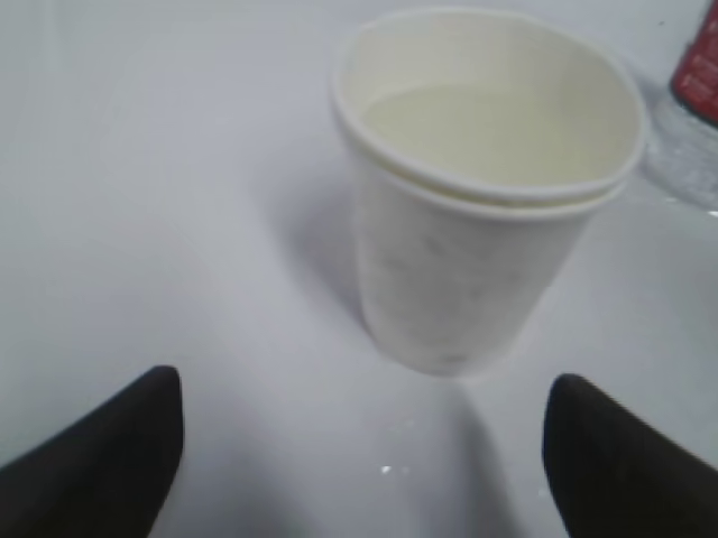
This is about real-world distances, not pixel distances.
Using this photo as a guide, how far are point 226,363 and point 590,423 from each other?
0.361 feet

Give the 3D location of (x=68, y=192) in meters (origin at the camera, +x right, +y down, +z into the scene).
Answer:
(-0.109, -0.023, 0.207)

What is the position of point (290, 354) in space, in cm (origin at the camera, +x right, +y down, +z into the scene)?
(-2.3, 3.3, 17.7)

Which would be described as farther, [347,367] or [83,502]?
[347,367]

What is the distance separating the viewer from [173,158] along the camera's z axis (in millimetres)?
230

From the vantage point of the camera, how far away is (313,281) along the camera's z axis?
0.651ft

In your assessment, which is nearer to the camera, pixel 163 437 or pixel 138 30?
pixel 163 437

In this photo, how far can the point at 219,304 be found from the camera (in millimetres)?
186

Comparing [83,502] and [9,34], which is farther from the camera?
[9,34]

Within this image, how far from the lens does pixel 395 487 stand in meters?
0.154

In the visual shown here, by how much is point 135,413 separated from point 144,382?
11 millimetres

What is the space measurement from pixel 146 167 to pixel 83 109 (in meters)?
0.047

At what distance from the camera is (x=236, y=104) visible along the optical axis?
0.862ft

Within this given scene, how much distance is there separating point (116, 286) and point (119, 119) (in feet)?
0.308

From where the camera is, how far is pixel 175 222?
20.6 cm

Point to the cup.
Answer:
(482, 235)

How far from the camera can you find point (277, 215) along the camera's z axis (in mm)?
218

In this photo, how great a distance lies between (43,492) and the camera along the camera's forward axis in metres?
0.072
